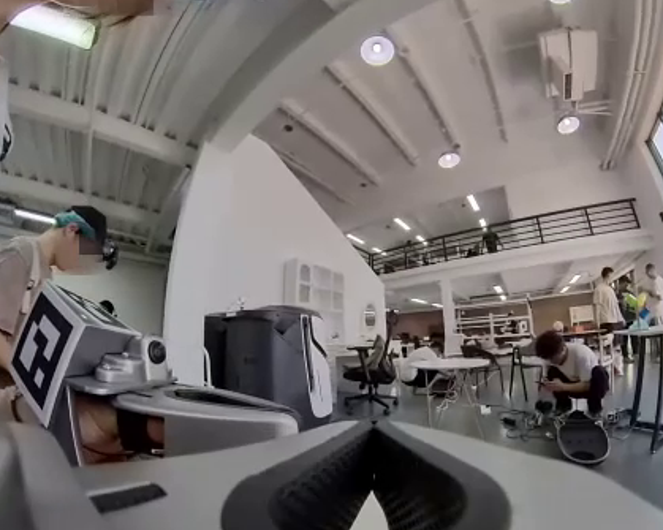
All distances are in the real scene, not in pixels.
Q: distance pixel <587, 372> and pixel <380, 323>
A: 3.86m.
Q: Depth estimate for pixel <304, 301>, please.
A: 3.17m.
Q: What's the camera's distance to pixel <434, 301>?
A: 6.79m.
